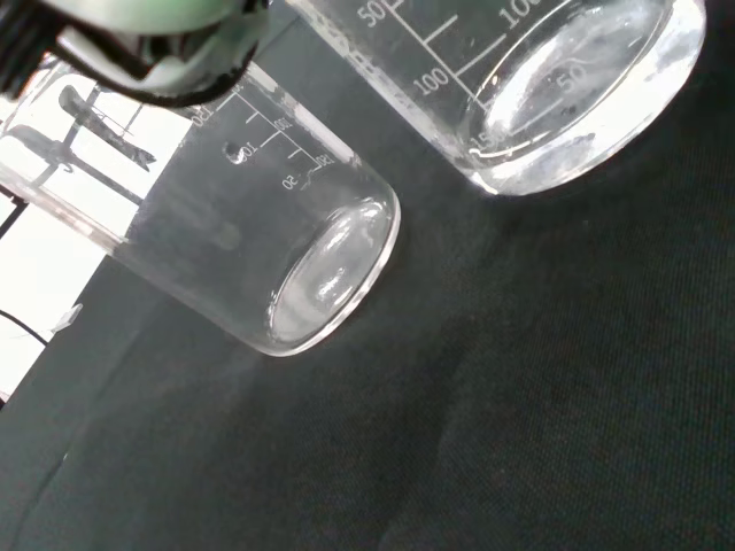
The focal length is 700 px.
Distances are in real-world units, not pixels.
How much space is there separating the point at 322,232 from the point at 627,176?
0.088 m

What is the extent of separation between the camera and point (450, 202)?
0.180m

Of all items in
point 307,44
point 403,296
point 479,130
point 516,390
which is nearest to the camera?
point 516,390

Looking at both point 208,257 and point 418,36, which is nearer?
point 418,36

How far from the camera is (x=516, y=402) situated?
120mm

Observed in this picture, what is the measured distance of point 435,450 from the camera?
0.128m

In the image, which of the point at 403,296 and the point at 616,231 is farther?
the point at 403,296

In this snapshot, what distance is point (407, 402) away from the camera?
0.468 feet

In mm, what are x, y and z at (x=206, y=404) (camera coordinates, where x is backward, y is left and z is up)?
(-219, 51, -40)

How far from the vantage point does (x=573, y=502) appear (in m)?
0.100

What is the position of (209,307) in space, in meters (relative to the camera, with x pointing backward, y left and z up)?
(-0.189, 0.043, -0.008)

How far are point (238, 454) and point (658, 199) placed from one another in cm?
11.9

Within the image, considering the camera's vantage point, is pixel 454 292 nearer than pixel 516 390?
No

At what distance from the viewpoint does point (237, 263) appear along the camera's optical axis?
7.34 inches

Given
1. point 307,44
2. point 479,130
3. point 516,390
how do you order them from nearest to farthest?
point 516,390, point 479,130, point 307,44

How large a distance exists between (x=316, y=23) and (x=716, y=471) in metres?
0.105

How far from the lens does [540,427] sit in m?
0.113

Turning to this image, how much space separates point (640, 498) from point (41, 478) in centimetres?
27.9

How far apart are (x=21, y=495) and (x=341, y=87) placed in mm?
230

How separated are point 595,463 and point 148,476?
6.22 inches

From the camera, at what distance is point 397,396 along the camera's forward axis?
0.146 m

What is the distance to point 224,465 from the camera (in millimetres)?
186

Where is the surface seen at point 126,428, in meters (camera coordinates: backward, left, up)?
(-0.259, 0.090, -0.056)
